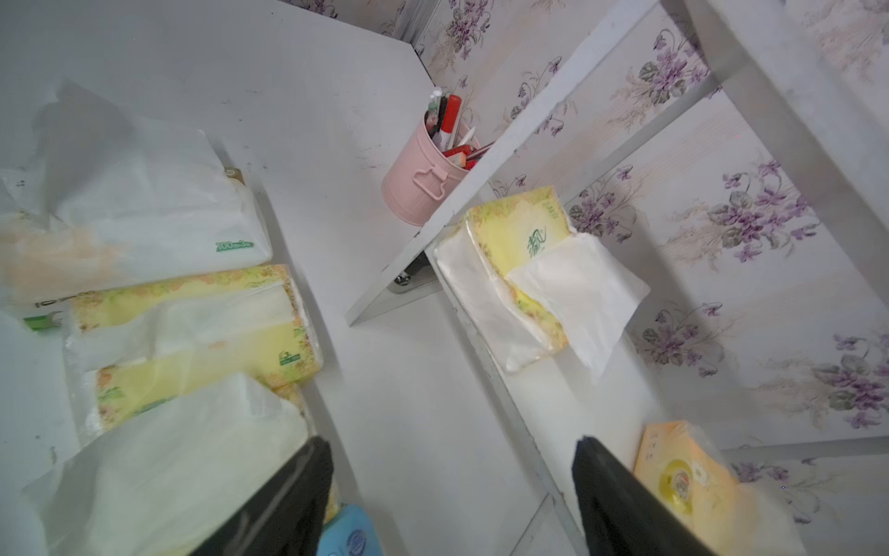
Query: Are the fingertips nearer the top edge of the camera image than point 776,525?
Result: Yes.
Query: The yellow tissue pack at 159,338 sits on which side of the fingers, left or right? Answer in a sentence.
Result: For alignment with the yellow tissue pack at 159,338, the direction of travel is left.
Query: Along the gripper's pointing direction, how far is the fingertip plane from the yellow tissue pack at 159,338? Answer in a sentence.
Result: The along-axis distance from the fingertips to the yellow tissue pack at 159,338 works out to 0.096m.
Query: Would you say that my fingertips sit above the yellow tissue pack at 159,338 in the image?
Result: No.
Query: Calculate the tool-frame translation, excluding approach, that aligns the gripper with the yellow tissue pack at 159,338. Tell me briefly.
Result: You'd move 0.186m to the left and 0.034m down.
